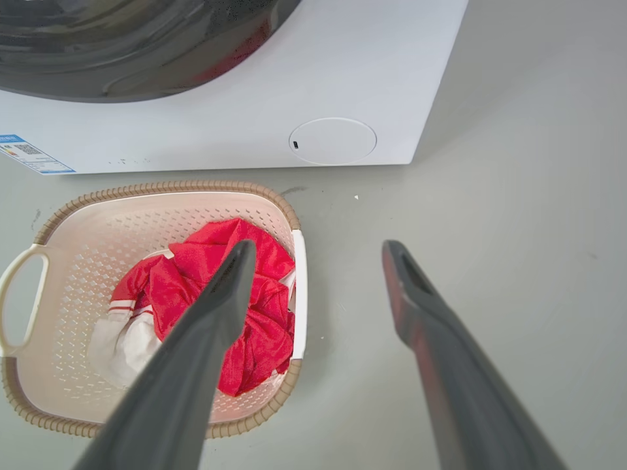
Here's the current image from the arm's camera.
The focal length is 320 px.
The distance from the basket @ (93, 261) to point (488, 216) is 21in.
As for the basket @ (93, 261) and point (262, 414), the farther away is the basket @ (93, 261).
Point (417, 165) lies at roughly 20in from the camera.
